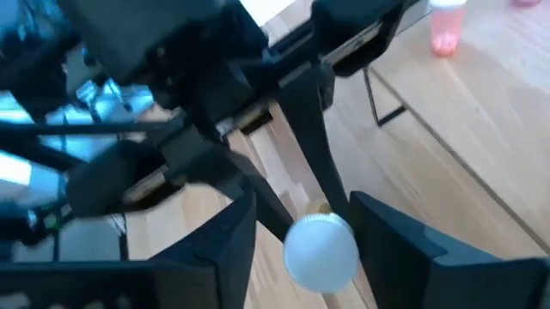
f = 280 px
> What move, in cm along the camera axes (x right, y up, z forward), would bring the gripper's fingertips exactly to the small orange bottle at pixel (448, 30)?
13.7, 12.8, 13.5
